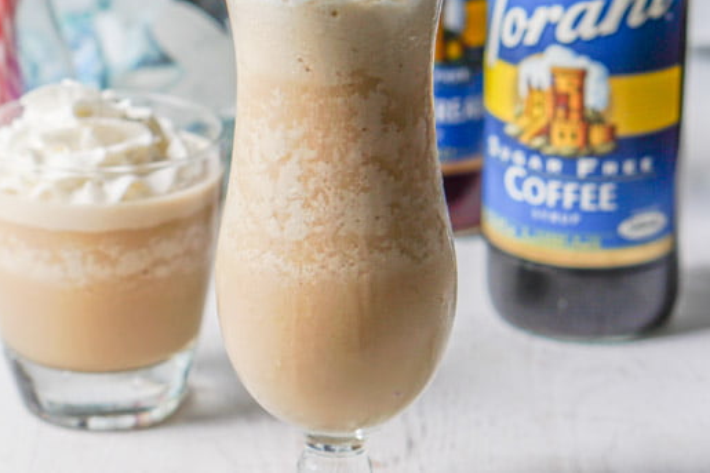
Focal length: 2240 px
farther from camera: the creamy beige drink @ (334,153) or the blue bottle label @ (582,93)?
the blue bottle label

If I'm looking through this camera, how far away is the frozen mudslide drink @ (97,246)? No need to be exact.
70 centimeters

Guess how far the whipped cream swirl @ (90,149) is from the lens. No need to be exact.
71 centimeters

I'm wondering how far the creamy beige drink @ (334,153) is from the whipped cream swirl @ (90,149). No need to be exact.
10 centimeters

